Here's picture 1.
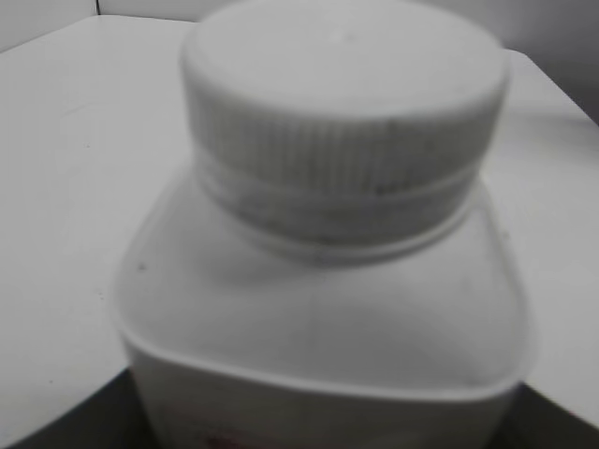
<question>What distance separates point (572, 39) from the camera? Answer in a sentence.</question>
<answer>The image puts point (572, 39) at a depth of 0.512 m.</answer>
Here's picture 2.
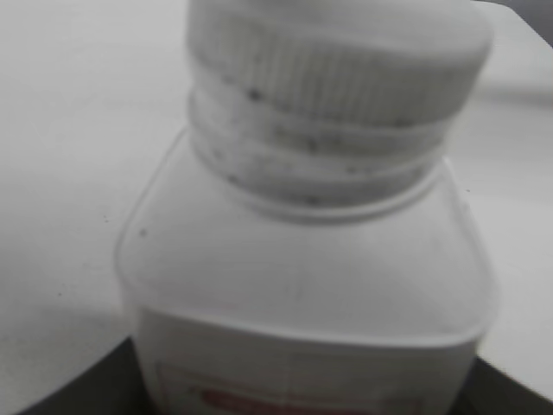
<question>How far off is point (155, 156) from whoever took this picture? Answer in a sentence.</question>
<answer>From the viewpoint of this photo, point (155, 156) is 0.200 m away.</answer>
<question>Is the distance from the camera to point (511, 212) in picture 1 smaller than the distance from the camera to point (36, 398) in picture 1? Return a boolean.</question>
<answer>False</answer>
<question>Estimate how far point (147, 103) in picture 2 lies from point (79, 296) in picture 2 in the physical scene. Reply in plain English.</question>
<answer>Straight-line distance, point (79, 296) in picture 2 to point (147, 103) in picture 2: 0.126 m.</answer>
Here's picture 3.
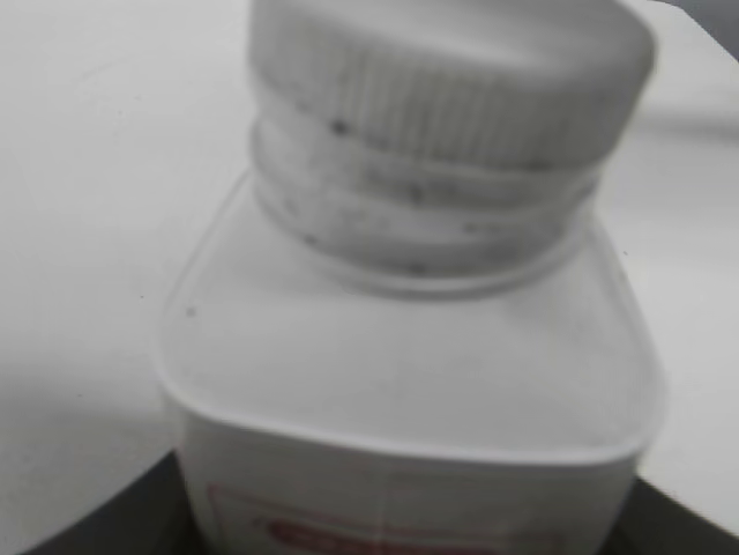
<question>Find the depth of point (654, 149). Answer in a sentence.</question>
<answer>Point (654, 149) has a depth from the camera of 0.285 m.</answer>
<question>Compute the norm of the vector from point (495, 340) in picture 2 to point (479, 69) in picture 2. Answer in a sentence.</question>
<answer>The straight-line distance between point (495, 340) in picture 2 and point (479, 69) in picture 2 is 0.222 m.</answer>
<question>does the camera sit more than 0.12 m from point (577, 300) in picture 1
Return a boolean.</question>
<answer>True</answer>
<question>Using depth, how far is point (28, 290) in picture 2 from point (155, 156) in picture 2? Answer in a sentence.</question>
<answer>As the crow flies, point (28, 290) in picture 2 to point (155, 156) in picture 2 is 0.082 m.</answer>
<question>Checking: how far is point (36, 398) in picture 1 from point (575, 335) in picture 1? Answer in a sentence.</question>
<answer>The vector from point (36, 398) in picture 1 to point (575, 335) in picture 1 has a length of 0.206 m.</answer>
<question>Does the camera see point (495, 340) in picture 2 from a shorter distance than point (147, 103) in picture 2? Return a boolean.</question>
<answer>True</answer>
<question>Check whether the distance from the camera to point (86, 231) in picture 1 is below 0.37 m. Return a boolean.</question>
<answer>True</answer>
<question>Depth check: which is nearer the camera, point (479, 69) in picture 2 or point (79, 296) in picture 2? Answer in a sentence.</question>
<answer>Checking point (479, 69) in picture 2 against point (79, 296) in picture 2, the one with less depth is point (79, 296) in picture 2.</answer>
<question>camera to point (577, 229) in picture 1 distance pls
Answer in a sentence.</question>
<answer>The camera is separated from point (577, 229) in picture 1 by 0.258 m.</answer>
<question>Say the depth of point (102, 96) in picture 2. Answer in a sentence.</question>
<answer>Looking through the camera, point (102, 96) in picture 2 is about 0.228 m away.</answer>
